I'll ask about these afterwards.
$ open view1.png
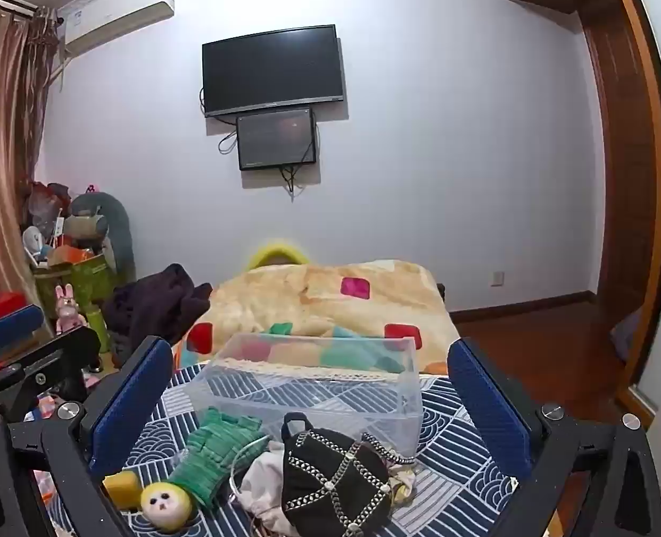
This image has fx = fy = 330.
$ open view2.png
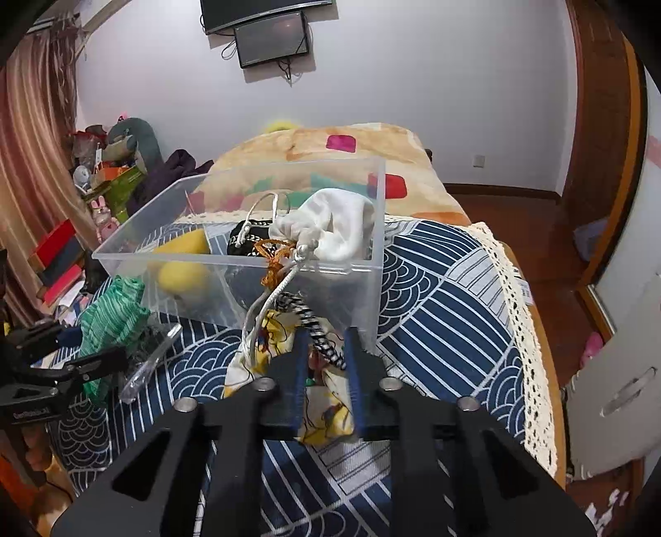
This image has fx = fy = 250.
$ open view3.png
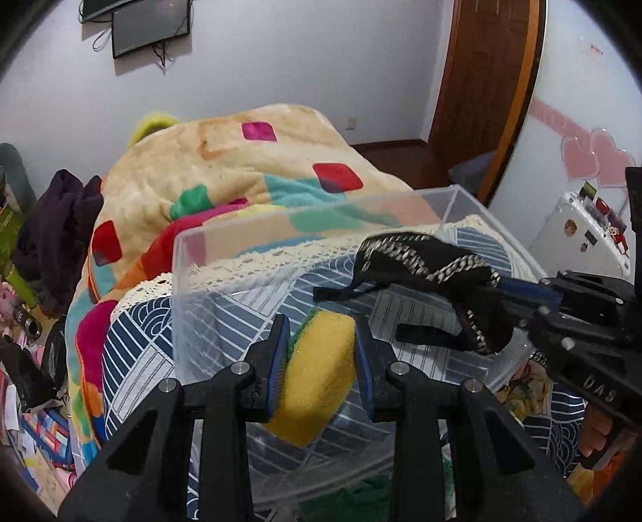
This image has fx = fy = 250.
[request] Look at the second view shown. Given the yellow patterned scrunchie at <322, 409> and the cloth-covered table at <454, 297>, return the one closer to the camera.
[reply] Looking at the yellow patterned scrunchie at <322, 409> and the cloth-covered table at <454, 297>, what sits nearer the lens is the yellow patterned scrunchie.
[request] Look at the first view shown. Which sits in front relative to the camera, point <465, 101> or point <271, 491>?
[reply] Between point <271, 491> and point <465, 101>, the nearer to the camera turns out to be point <271, 491>.
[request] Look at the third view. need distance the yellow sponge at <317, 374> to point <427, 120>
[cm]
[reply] The distance of the yellow sponge at <317, 374> from point <427, 120> is about 239 cm.
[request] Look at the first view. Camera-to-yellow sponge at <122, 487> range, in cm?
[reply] The estimated depth of the yellow sponge at <122, 487> from the camera is 22 cm.
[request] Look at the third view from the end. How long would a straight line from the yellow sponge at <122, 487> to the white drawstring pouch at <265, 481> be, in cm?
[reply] The real-world distance between the yellow sponge at <122, 487> and the white drawstring pouch at <265, 481> is approximately 15 cm.
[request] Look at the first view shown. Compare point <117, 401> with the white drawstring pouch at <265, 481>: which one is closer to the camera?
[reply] Of point <117, 401> and the white drawstring pouch at <265, 481>, the shallower in depth is point <117, 401>.
